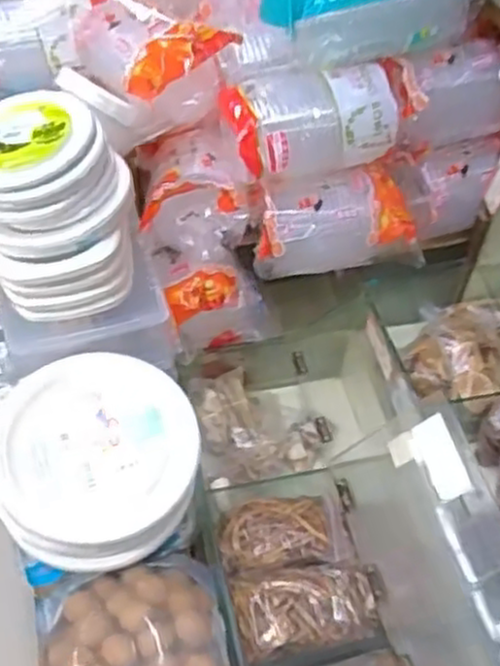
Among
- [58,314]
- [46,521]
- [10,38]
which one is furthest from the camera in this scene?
[10,38]

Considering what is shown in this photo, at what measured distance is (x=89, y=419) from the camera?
0.828m

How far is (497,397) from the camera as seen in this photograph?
2.890 feet

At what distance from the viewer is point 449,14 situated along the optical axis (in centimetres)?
86.6

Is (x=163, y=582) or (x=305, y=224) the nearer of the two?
(x=163, y=582)

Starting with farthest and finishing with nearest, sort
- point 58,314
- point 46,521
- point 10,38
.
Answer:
point 10,38 > point 58,314 > point 46,521

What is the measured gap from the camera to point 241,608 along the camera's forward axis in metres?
0.834

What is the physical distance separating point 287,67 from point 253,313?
325 mm

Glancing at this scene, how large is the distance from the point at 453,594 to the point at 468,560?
0.104 m

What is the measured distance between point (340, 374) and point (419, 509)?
26.7cm

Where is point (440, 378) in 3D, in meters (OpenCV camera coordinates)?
(0.234, 0.056, 0.935)

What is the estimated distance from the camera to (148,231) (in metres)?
0.899

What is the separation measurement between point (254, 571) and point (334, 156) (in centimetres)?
49.4

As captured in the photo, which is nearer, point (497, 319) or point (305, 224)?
point (305, 224)

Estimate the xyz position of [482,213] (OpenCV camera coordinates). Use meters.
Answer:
(0.286, -0.148, 0.938)

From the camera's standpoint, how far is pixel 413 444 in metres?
0.838

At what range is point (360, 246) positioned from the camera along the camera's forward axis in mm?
918

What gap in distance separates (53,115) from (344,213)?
0.348 meters

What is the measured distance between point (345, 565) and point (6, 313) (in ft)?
1.581

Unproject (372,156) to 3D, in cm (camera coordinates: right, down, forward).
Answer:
(14.7, -21.1, 91.2)

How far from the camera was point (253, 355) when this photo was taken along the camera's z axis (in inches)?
41.69

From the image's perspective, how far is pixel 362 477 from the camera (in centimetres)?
92.5

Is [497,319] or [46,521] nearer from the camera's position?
[46,521]
